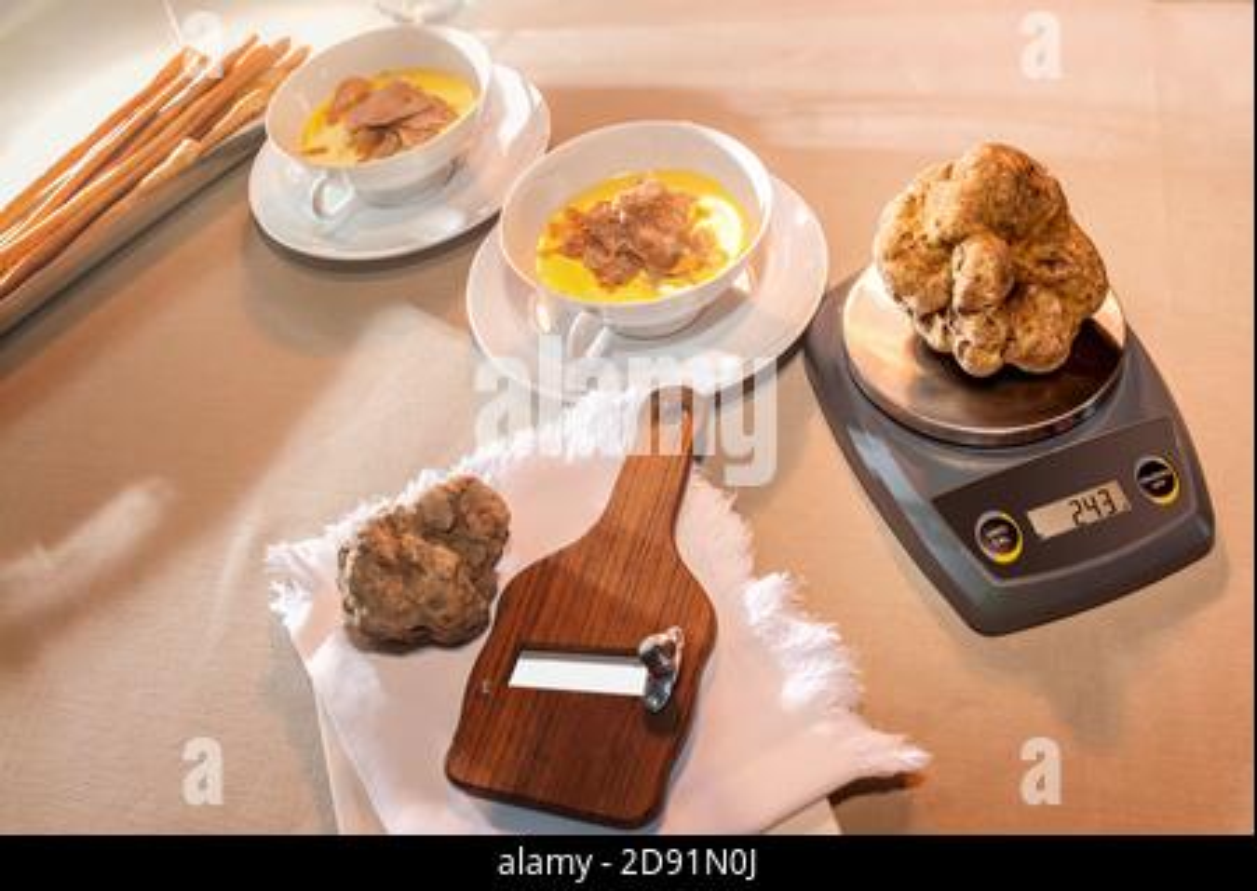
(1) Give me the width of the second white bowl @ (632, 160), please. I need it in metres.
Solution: It's about 0.129 m across.
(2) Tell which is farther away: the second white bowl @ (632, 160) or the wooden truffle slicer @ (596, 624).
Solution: The farther one is the second white bowl.
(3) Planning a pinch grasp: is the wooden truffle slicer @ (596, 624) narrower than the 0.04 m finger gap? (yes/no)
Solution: No.
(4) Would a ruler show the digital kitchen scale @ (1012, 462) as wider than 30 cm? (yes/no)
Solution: No.
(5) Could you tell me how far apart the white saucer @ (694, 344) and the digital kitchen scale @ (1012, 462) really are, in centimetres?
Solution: 16.3 cm or so.
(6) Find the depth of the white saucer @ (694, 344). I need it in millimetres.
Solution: It's about 840 mm away.
